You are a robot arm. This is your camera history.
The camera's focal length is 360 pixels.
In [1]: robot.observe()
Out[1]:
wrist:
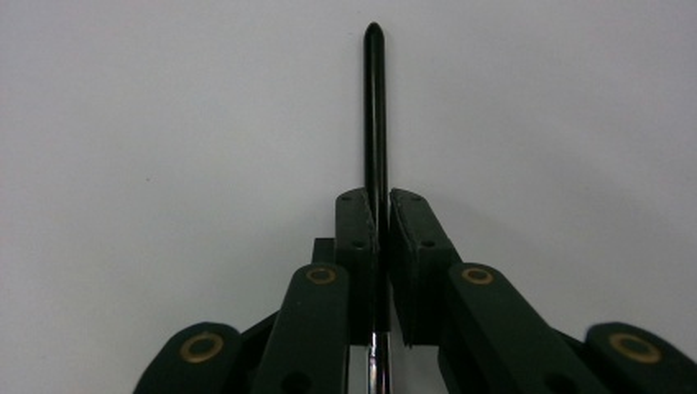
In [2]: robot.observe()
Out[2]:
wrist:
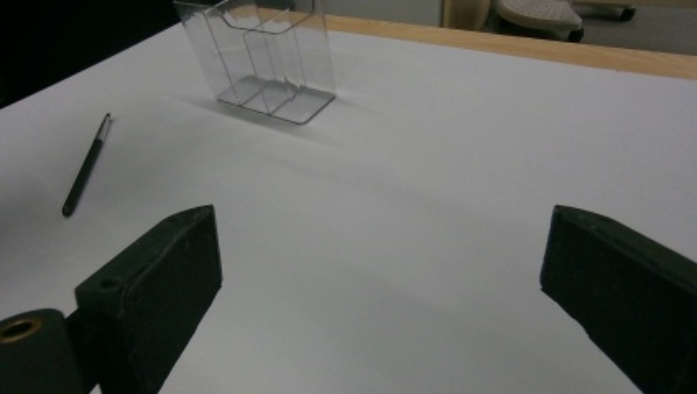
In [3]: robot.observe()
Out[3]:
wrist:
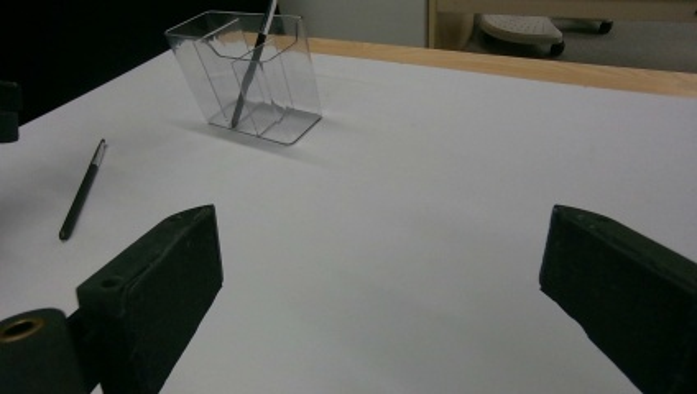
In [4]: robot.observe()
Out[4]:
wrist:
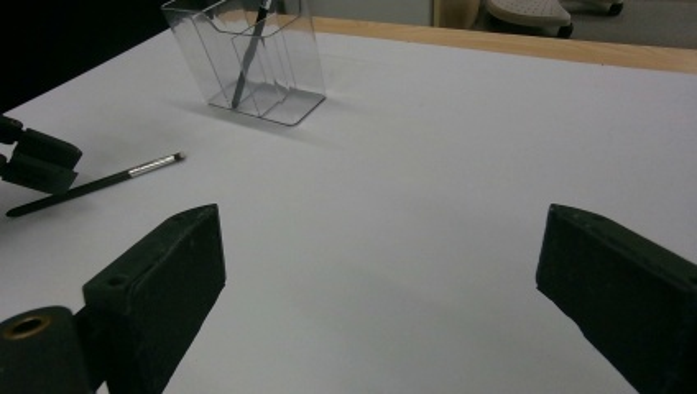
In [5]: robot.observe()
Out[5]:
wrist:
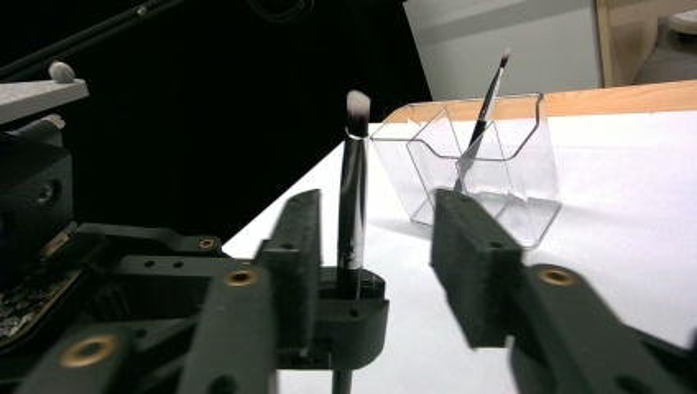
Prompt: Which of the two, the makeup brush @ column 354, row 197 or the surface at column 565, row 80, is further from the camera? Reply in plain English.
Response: Between the makeup brush @ column 354, row 197 and the surface at column 565, row 80, the one lying at greater depth is the surface at column 565, row 80.

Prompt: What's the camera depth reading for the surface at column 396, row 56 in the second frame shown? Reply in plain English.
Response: Judging by eye, the surface at column 396, row 56 in the second frame shown is 0.406 m from the camera.

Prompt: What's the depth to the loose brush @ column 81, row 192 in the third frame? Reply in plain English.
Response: The image puts the loose brush @ column 81, row 192 in the third frame at a depth of 0.332 m.

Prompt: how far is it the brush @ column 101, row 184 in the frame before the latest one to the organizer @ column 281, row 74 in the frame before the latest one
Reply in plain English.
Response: The estimated distance from the organizer @ column 281, row 74 in the frame before the latest one to the brush @ column 101, row 184 in the frame before the latest one is 0.184 m.

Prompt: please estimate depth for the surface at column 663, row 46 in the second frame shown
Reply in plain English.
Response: The depth of the surface at column 663, row 46 in the second frame shown is 1.488 m.

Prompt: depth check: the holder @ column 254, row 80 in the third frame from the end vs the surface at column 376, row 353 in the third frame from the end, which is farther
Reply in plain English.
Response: Between the holder @ column 254, row 80 in the third frame from the end and the surface at column 376, row 353 in the third frame from the end, the greater distance from the camera belongs to the holder @ column 254, row 80 in the third frame from the end.

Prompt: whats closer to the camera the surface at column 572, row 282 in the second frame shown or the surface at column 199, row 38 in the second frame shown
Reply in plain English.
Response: Of the surface at column 572, row 282 in the second frame shown and the surface at column 199, row 38 in the second frame shown, nearest the camera position is the surface at column 572, row 282 in the second frame shown.

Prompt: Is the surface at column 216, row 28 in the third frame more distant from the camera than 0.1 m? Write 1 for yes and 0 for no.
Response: 1

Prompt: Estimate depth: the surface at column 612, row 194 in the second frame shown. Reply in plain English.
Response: Measured from the camera, the surface at column 612, row 194 in the second frame shown is 0.234 m away.

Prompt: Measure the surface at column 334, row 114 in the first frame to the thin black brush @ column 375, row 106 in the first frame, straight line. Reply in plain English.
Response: The distance separating the surface at column 334, row 114 in the first frame and the thin black brush @ column 375, row 106 in the first frame is roughly 0.014 m.

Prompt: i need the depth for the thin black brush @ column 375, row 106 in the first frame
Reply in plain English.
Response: The range from the camera to the thin black brush @ column 375, row 106 in the first frame is 0.117 m.

